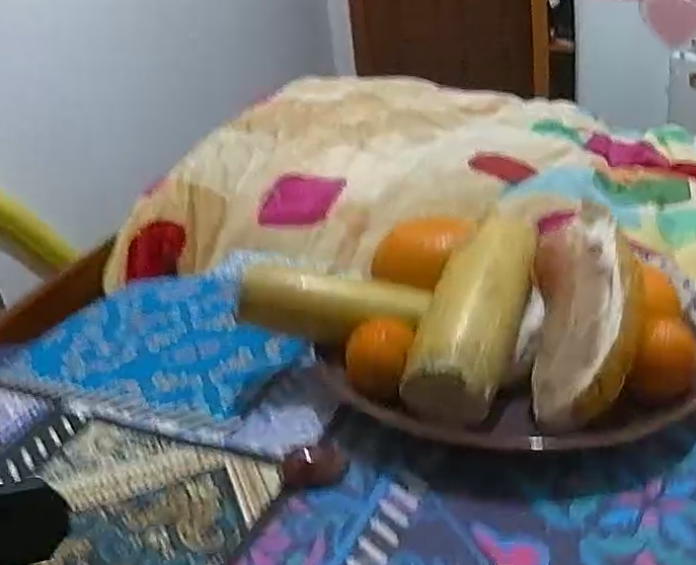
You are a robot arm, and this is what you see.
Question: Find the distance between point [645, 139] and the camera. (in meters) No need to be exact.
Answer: 0.99 m

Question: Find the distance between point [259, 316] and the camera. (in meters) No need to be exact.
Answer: 0.28 m

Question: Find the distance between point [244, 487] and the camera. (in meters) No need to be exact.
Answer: 0.24 m

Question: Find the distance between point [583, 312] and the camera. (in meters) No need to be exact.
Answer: 0.24 m

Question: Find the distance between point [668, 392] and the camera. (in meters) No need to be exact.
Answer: 0.23 m

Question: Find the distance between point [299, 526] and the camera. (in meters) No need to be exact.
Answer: 0.21 m

